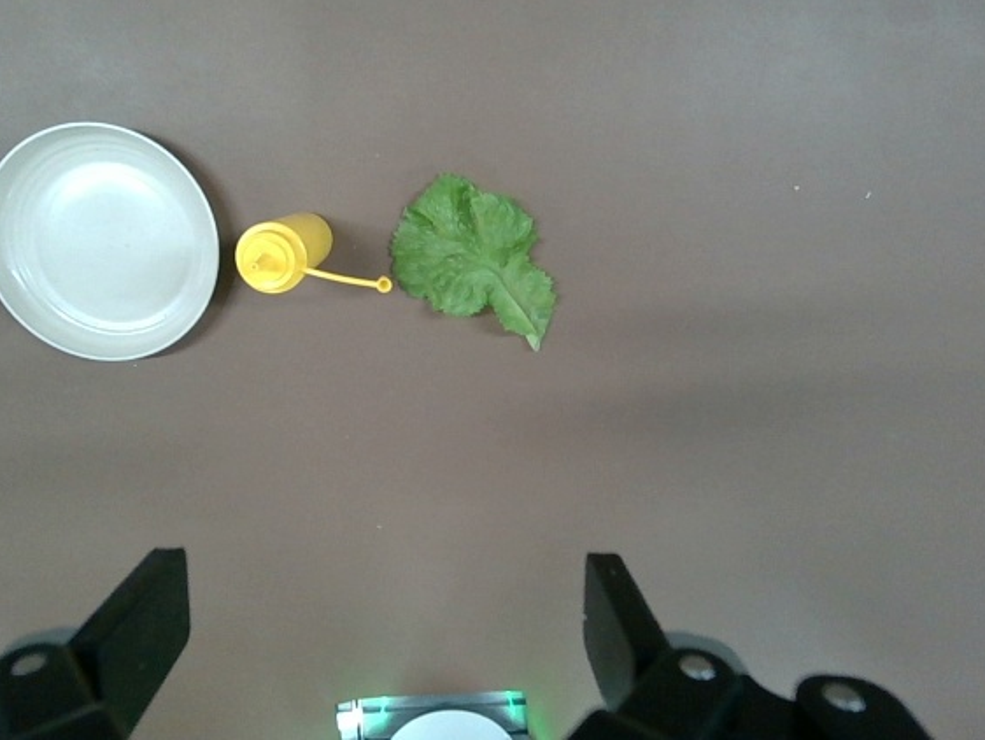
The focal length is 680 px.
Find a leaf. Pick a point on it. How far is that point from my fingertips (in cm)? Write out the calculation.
Where the fingertips would meet: pixel (392, 568), depth ≈ 16.4 cm
Leaf: pixel (461, 241), depth ≈ 57.8 cm
Ahead = object depth - fingertip depth = 57.8 - 16.4 = 41.4 cm
Right of the fingertips ≈ 3.2 cm
Down from the fingertips ≈ -12.8 cm
Straight-line distance = √(ahead² + right² + down²) = √(41.4² + 3.2² + (-12.8)²) = 43.5 cm
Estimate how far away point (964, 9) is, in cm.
55.6
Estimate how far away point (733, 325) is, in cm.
61.4
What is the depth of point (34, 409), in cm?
61.9
